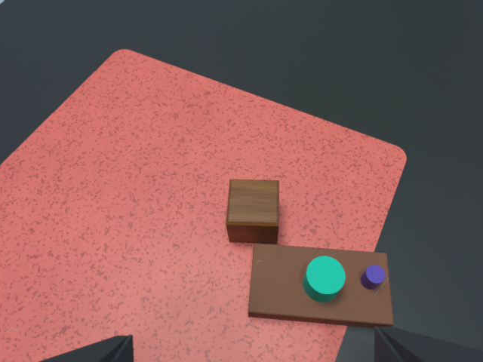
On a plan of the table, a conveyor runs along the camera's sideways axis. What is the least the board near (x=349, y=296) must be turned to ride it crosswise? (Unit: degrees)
79
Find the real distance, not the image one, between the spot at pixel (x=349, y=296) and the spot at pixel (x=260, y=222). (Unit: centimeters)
6
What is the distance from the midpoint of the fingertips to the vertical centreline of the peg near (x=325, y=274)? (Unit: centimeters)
5
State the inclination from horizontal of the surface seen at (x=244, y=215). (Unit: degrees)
0
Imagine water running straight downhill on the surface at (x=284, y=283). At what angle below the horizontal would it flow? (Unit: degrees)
0
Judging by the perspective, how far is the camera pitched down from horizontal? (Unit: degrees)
59
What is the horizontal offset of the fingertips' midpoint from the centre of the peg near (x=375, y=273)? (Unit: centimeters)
7
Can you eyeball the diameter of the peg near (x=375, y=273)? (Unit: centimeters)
1
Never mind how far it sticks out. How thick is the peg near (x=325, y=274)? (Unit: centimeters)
2
